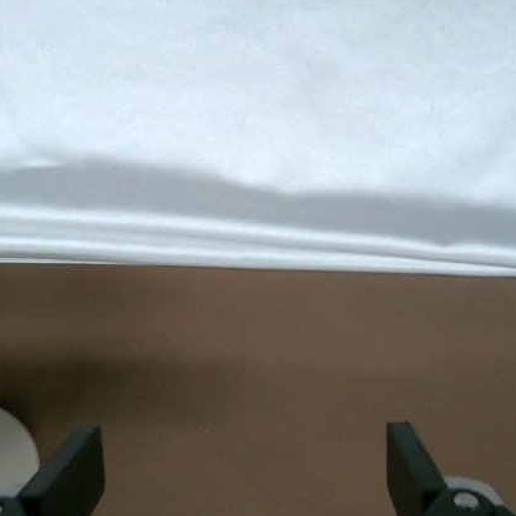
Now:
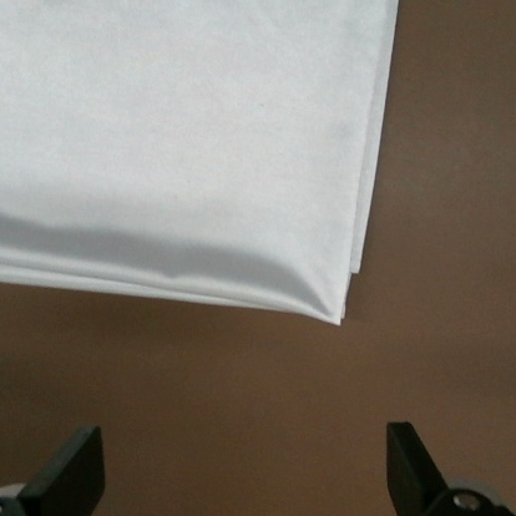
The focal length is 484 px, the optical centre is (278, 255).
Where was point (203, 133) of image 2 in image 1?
[468, 76]
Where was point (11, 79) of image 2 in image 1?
[248, 17]
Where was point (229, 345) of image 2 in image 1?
[501, 326]
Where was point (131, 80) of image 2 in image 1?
[386, 16]
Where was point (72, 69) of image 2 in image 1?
[319, 4]
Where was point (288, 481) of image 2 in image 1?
out of view
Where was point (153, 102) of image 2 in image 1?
[412, 41]
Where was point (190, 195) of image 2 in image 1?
[457, 147]
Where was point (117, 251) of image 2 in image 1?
[380, 218]
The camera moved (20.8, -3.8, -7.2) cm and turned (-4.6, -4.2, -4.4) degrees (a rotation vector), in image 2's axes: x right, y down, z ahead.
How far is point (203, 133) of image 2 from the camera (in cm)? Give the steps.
Match in image 1: (468, 76)
Lens distortion: small
Without the rotation = (468, 76) rotated by (4.6, 4.2, 4.4) degrees = (533, 41)
Parallax in x = 533 − 203 = 330 px
Pixels from centre = 533 − 278 = 255 px
Depth = (focal length × move right − pixels from centre × move ahead) ÷ parallax = (484 × 20.8 − 255 × (-7.2)) ÷ 330 = (10067.2 − (-1836)) ÷ 330 = 11903.2 ÷ 330 = 36.1 cm
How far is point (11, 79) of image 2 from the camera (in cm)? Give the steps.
Match in image 1: (248, 17)
Lens distortion: small
Without the rotation = (248, 17) rotated by (4.6, 4.2, 4.4) degrees = (304, -34)
Parallax in x = 304 − 11 = 293 px
Pixels from centre = 304 − 278 = 26 px
Depth = (focal length × move right − pixels from centre × move ahead) ÷ parallax = (484 × 20.8 − 26 × (-7.2)) ÷ 293 = (10067.2 − (-187.2)) ÷ 293 = 10254.4 ÷ 293 = 35.0 cm
